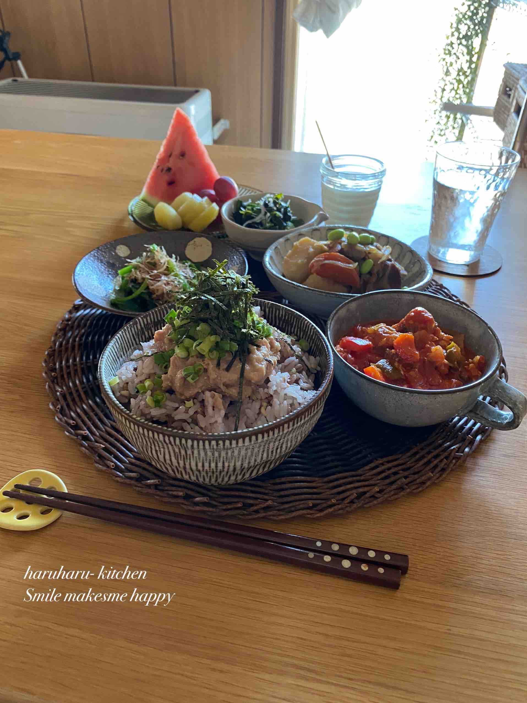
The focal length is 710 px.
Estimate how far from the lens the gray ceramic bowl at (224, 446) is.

39.0 cm

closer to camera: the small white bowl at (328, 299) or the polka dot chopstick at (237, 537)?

the polka dot chopstick

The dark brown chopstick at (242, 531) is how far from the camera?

40.3 cm

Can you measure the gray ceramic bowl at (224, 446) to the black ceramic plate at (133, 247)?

33.0 cm

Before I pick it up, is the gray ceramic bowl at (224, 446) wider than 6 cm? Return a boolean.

true

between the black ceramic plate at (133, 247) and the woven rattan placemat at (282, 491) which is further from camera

the black ceramic plate

